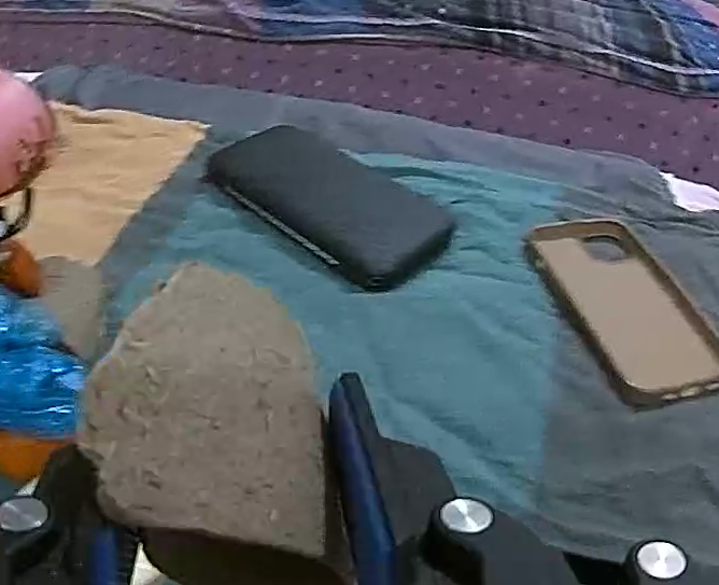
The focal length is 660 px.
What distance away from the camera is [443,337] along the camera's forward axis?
32.7 cm

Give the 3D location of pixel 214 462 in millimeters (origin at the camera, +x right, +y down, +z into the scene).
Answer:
(-21, 26, 96)

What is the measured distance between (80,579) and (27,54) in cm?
118.5

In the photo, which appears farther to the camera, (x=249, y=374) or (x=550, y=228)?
(x=550, y=228)

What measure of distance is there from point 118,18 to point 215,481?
1.040m

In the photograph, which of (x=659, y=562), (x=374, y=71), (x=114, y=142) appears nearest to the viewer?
(x=659, y=562)

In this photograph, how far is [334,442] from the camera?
0.358 ft

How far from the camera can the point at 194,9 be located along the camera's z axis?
3.088ft

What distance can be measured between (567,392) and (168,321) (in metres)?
0.232

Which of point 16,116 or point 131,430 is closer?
point 131,430

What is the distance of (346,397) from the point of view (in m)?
0.112

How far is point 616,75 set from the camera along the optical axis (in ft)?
2.755

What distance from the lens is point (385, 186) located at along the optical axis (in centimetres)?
40.9

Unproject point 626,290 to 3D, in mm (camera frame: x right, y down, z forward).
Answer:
(154, 2, 361)

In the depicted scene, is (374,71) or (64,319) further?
(374,71)

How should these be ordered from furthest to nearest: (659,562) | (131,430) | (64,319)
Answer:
1. (64,319)
2. (131,430)
3. (659,562)

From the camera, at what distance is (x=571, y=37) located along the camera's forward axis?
86.7cm

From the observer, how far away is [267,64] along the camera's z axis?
3.077ft

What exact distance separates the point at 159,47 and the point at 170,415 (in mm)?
991

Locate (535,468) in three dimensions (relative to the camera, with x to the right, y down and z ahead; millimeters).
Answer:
(75, 74, 267)

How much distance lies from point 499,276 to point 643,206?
0.144 meters

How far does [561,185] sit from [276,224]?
0.201 metres

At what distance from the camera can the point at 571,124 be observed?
0.886m
